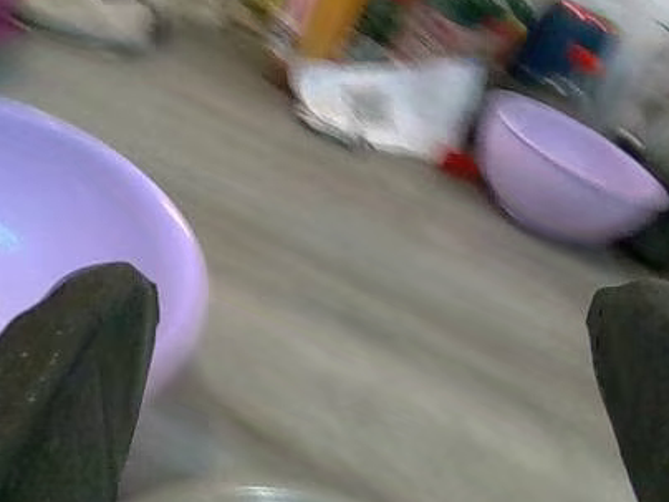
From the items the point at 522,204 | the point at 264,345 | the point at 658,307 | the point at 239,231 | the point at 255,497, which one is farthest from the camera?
the point at 522,204

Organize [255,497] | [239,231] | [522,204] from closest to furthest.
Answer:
[255,497] → [239,231] → [522,204]

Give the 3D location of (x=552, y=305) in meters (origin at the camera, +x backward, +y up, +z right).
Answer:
(-0.411, -0.033, 0.133)

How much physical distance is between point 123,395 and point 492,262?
365 mm

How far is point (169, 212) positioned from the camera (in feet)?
0.673

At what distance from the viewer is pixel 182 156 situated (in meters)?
0.373

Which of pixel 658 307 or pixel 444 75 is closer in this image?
pixel 658 307

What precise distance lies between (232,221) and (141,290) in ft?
0.832

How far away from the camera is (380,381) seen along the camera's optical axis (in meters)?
0.285

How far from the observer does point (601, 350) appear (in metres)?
0.098

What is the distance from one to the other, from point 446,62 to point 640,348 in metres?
0.465

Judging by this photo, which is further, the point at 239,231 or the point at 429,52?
the point at 429,52

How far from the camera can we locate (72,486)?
0.068 meters

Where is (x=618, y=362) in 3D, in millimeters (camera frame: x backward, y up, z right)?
(-93, -15, 39)

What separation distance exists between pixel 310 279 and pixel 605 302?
0.770 ft

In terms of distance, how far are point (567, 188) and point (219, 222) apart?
9.61 inches

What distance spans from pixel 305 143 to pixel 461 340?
186mm

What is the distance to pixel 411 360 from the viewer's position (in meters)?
0.309

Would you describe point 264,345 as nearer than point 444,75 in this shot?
Yes

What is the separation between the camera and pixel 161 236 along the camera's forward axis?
0.203m

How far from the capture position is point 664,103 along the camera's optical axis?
55.7 cm

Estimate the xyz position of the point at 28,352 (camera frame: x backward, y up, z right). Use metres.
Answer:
(-0.068, -0.010, -0.032)

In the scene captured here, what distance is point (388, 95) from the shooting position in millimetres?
519
